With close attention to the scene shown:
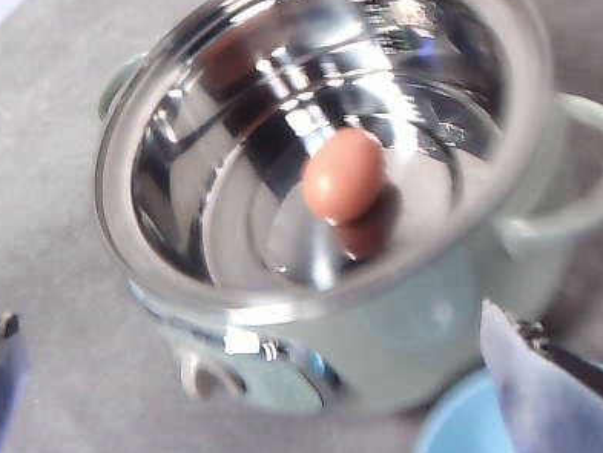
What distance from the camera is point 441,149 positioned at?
0.421m

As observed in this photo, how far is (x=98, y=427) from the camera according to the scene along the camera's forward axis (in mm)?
447

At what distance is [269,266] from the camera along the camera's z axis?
0.430 meters

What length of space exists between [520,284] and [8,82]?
0.592 meters

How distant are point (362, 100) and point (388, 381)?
18.2 centimetres

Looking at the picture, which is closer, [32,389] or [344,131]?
[344,131]

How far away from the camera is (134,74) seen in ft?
1.319

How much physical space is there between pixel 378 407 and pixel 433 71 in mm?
187

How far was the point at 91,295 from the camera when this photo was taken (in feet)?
1.675

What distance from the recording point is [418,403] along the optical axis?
1.156ft

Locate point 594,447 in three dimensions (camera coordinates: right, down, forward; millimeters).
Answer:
(41, 31, 102)

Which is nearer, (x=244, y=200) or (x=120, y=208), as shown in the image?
(x=120, y=208)

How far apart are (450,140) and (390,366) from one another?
0.512 ft

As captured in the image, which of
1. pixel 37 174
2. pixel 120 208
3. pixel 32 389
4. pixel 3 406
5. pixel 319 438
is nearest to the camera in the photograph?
pixel 3 406

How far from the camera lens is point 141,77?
0.402 metres

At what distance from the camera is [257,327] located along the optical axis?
29.1 centimetres

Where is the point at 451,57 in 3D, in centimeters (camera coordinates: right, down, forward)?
(8.1, -9.1, 37.4)

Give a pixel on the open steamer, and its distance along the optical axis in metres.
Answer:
(372, 326), 0.289 metres
